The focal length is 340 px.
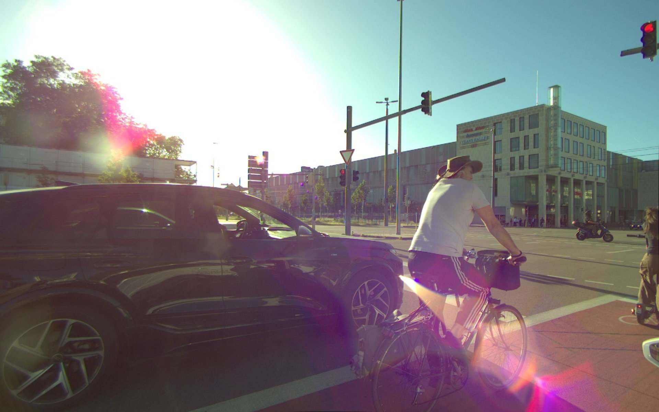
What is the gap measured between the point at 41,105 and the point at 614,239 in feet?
199

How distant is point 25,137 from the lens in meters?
44.0

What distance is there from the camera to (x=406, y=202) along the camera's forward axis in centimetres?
242

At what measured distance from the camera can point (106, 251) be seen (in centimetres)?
265

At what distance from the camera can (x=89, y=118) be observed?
46.2 metres

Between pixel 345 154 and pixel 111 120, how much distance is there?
4577 centimetres

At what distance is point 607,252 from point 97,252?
50.6ft

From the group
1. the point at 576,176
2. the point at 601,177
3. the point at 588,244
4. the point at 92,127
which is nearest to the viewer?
the point at 588,244

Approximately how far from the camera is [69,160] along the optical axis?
39854 millimetres

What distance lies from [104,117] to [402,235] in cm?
5699

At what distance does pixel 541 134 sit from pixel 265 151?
51844 millimetres

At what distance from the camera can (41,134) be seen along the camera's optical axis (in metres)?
44.4

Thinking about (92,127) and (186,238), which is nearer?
(186,238)

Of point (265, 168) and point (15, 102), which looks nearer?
point (265, 168)

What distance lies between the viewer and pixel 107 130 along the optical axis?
5242 centimetres

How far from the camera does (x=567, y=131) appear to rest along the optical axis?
215 feet

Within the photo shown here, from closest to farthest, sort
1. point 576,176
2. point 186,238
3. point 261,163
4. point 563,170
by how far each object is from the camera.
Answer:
point 186,238
point 261,163
point 563,170
point 576,176

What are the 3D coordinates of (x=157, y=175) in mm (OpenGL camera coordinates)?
(-22980, 4199, -44559)

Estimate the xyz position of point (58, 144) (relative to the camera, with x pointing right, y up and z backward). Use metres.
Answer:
(-36.16, 8.12, -44.75)

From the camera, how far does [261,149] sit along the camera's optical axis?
33.3m

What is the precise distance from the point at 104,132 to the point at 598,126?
95.7m

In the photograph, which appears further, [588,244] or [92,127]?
[92,127]

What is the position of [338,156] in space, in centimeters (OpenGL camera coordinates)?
(33, 244, -1646)
